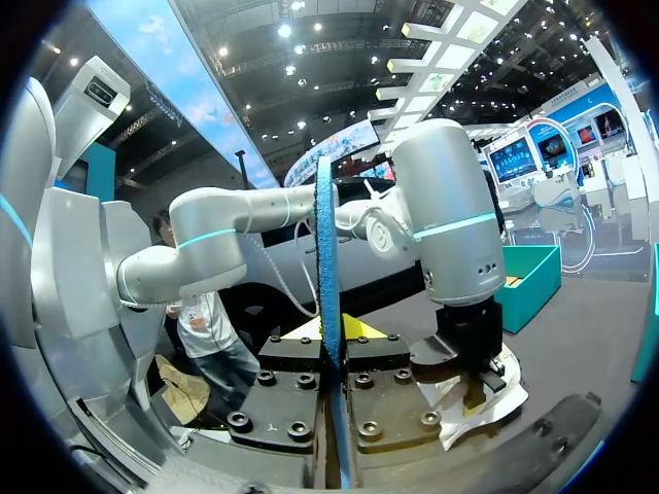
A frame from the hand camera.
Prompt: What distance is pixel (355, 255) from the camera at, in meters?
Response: 2.674

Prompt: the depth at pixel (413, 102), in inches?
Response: 228.3

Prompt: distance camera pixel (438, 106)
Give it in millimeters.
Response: 6329

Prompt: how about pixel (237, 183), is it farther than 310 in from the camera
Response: no

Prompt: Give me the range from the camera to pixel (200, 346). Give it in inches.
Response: 40.6

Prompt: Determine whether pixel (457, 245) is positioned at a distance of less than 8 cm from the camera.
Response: no

